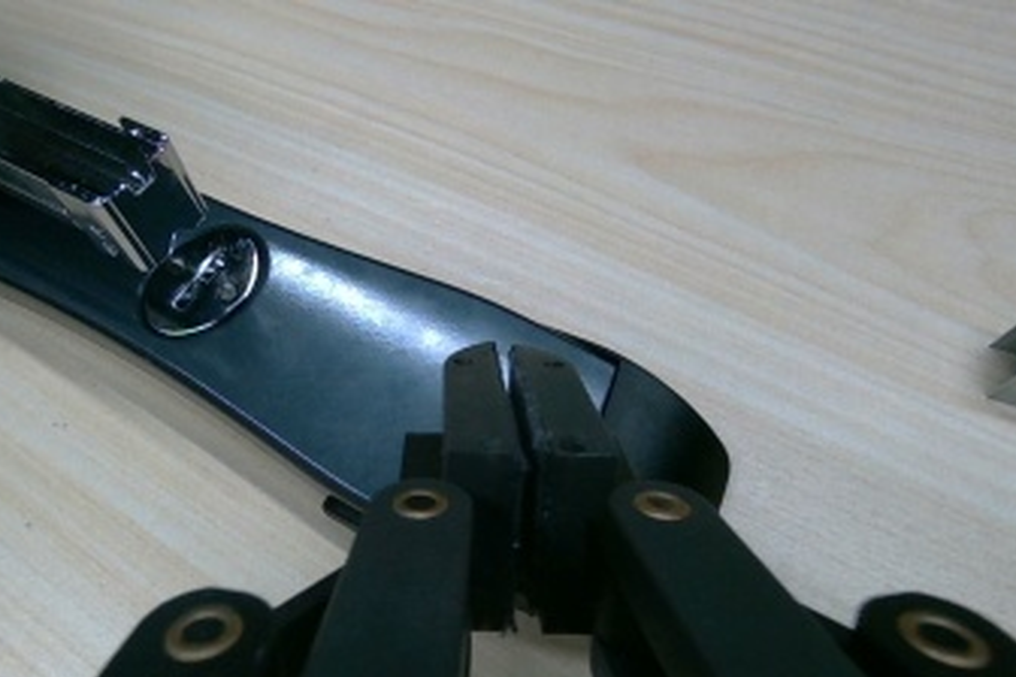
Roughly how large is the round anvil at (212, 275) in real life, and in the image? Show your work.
Real span ≈ 2.7 cm
Opposite edges: (148, 324), (257, 243)
Span in pixels = √((257 − 148)² + (324 − 243)²) = 136 px
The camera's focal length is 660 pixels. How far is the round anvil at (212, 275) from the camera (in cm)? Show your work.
Depth = focal length × real span / span in pixels = 660 × 2.7 / 136 = 13.1 cm
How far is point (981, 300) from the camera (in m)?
0.136
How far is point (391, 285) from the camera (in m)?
0.131
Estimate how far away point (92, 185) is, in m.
0.115
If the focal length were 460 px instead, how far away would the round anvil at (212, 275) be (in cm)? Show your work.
Depth = focal length × real span / span in pixels = 460 × 2.7 / 136 = 9.1 cm
